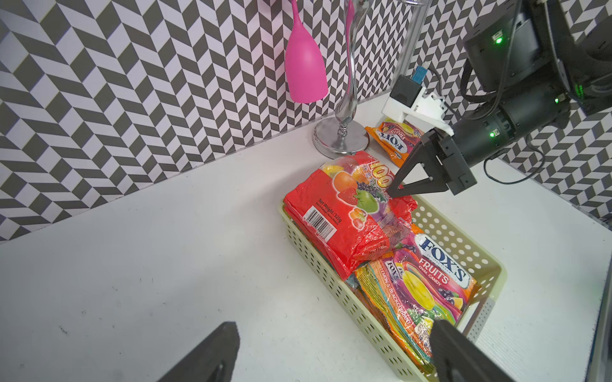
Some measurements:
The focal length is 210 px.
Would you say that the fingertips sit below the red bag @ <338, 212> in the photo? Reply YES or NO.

YES

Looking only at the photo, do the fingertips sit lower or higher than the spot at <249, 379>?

higher

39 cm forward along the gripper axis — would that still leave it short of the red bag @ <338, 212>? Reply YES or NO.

NO

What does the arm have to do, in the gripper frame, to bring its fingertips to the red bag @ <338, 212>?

2.3 cm right, then 6.0 cm down, then 20.1 cm forward

